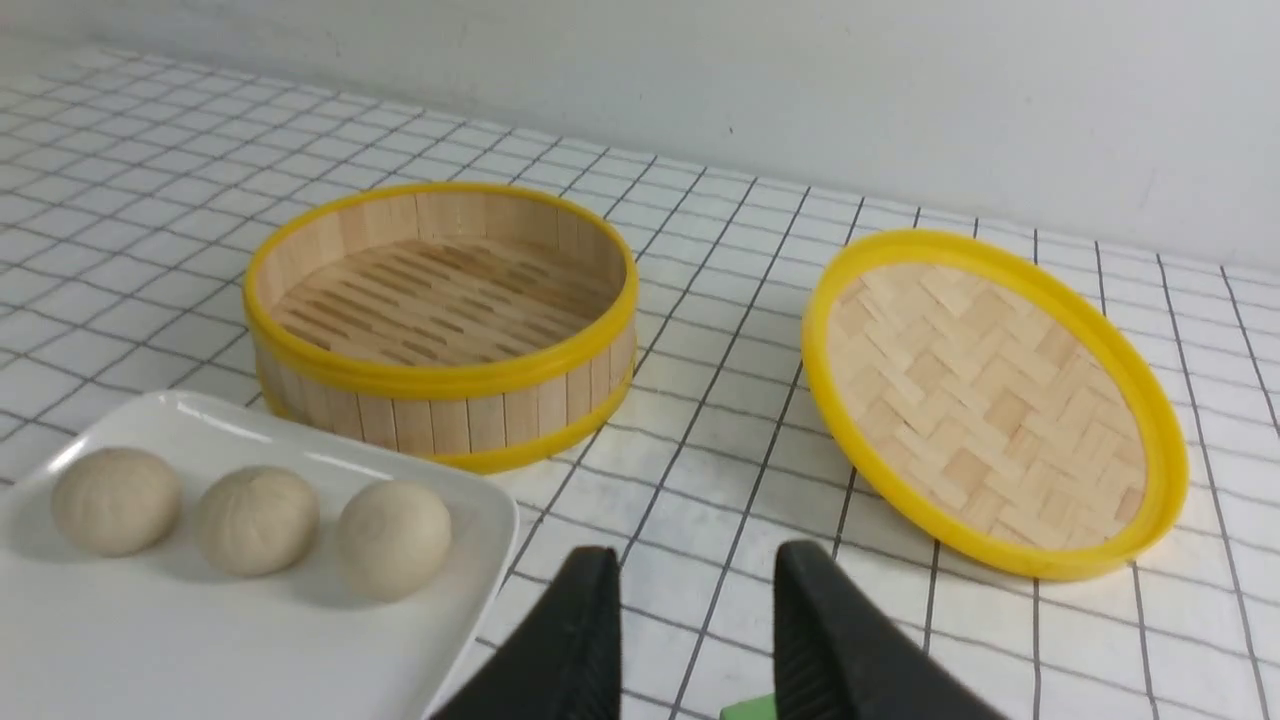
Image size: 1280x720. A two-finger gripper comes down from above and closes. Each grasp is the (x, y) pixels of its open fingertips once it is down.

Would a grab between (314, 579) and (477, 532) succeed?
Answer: Yes

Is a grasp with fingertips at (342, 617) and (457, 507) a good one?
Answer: Yes

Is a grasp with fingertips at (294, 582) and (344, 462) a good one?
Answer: No

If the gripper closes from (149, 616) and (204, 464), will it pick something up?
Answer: No

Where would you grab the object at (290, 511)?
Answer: [[175, 564], [343, 497]]

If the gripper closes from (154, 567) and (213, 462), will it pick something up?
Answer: No

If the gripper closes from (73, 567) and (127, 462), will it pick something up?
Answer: Yes

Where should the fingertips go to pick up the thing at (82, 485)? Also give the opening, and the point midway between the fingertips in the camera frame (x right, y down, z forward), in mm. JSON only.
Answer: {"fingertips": [[39, 548], [203, 472]], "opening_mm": 73, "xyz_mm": [-248, 62, 422]}

